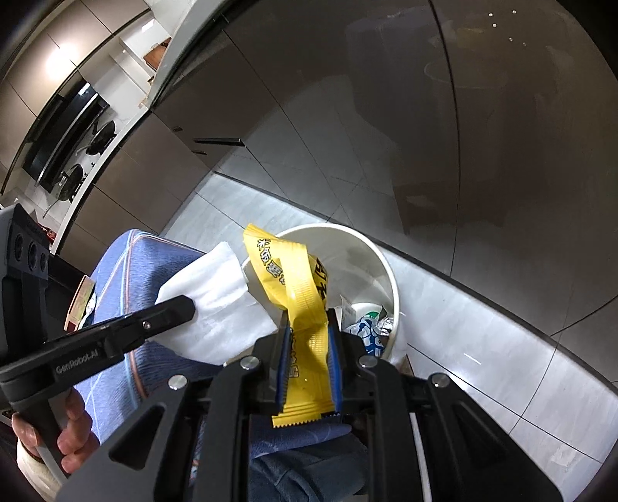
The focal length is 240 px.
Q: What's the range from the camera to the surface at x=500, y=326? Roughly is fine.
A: 448 mm.
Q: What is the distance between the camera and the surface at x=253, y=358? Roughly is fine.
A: 81 mm.
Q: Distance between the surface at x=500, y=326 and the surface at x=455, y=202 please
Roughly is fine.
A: 394 mm.
